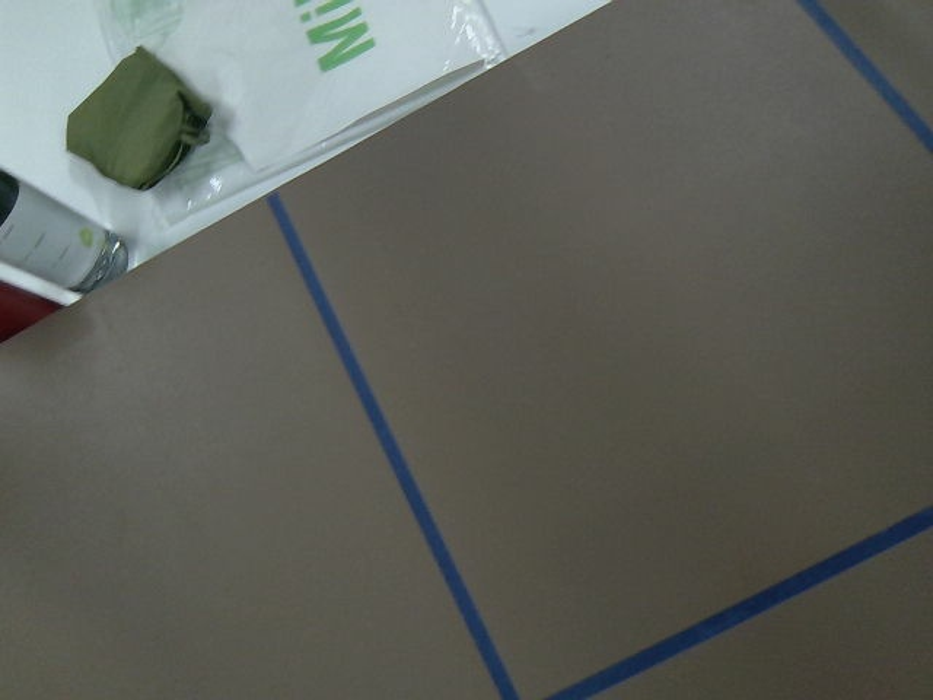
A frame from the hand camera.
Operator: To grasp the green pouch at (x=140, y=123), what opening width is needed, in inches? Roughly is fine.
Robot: Just about 4 in.
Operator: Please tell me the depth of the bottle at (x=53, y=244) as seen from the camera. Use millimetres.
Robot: 552 mm or so.
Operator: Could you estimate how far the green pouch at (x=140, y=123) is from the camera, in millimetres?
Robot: Looks like 607 mm.
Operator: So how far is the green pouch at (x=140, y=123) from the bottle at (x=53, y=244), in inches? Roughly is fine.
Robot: Looks like 5 in.
